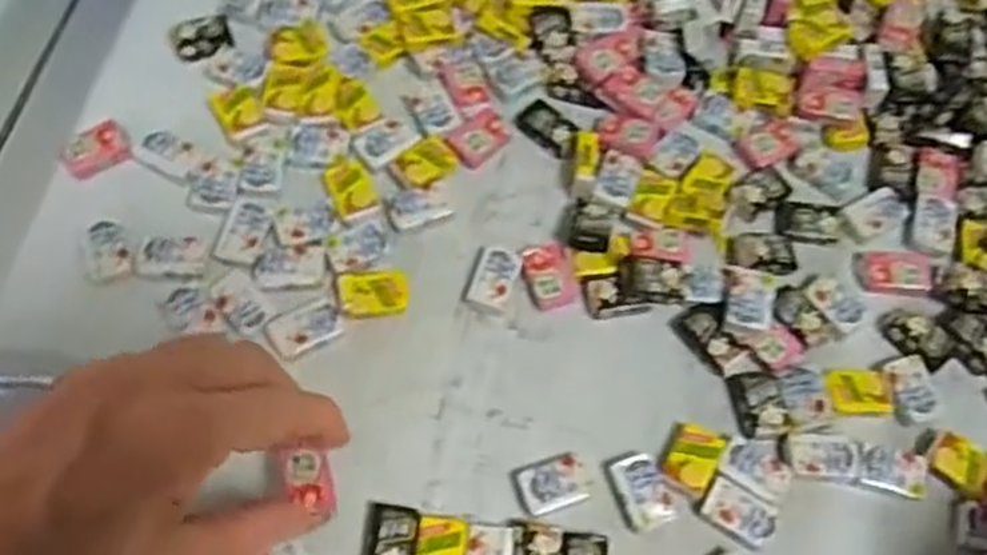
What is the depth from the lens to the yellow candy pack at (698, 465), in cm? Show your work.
Opposite edges: (704, 426), (678, 487)
Real size across the line of sight ≈ 2.5 cm
Apparent size = sqrt((704 - 678)^2 + (487 - 426)^2) = 66 px
Focal length ≈ 930 px
Distance = focal length * real size / apparent size = 930 * 2.5 / 66 = 35.2 cm
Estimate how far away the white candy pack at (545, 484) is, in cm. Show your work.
Opposite edges: (517, 496), (585, 472)
Real size across the line of sight ≈ 2.7 cm
Apparent size = sqrt((585 - 517)^2 + (496 - 472)^2) = 72 px
Distance = focal length * real size / apparent size = 930 * 2.7 / 72 = 34.9 cm
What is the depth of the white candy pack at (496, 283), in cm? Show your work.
Opposite edges: (506, 248), (484, 308)
Real size across the line of sight ≈ 2.6 cm
Apparent size = sqrt((506 - 484)^2 + (308 - 248)^2) = 64 px
Distance = focal length * real size / apparent size = 930 * 2.6 / 64 = 37.8 cm
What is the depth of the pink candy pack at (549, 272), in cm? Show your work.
Opposite edges: (536, 244), (558, 308)
Real size across the line of sight ≈ 2.7 cm
Apparent size = sqrt((558 - 536)^2 + (308 - 244)^2) = 68 px
Distance = focal length * real size / apparent size = 930 * 2.7 / 68 = 36.9 cm
